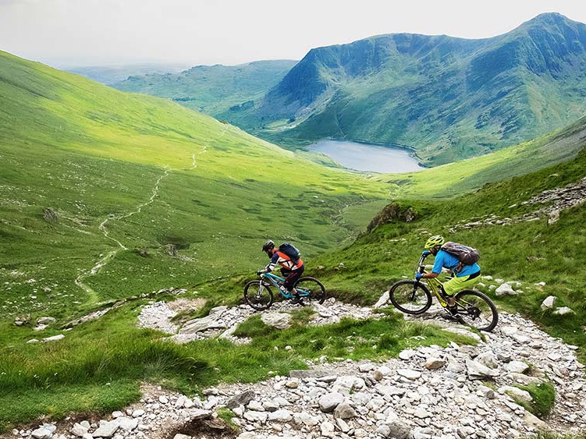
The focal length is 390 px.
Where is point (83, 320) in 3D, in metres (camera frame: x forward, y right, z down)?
(32.70, -18.41, 8.90)

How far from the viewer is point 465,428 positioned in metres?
9.02

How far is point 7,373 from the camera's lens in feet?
28.2

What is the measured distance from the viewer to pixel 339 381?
1046cm

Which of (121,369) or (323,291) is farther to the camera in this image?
(323,291)

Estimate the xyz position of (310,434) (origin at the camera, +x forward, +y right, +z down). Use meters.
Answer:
(8.42, 0.35, 4.64)

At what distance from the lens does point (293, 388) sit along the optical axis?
10.3 meters

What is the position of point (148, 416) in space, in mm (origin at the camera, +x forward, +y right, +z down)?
(8118, -3107, 4239)

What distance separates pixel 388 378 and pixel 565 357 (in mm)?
6474

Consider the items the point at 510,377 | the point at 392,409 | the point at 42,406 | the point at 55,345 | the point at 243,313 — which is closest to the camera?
the point at 42,406

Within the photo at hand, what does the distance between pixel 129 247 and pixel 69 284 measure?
2598cm

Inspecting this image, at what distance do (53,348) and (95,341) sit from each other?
1.97 m

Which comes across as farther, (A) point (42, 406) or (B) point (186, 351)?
(B) point (186, 351)

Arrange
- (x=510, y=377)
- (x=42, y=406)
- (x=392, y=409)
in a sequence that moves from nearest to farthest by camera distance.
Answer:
(x=42, y=406) < (x=392, y=409) < (x=510, y=377)

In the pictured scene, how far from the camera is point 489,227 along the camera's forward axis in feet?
111

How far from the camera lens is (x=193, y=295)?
34.8 metres

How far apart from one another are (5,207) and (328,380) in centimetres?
8302

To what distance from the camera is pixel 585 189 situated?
3281cm

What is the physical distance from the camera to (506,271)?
2183 cm

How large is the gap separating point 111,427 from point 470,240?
2942 cm

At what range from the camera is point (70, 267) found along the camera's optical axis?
54.2 meters

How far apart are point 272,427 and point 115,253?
207 feet

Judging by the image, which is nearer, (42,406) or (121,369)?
(42,406)
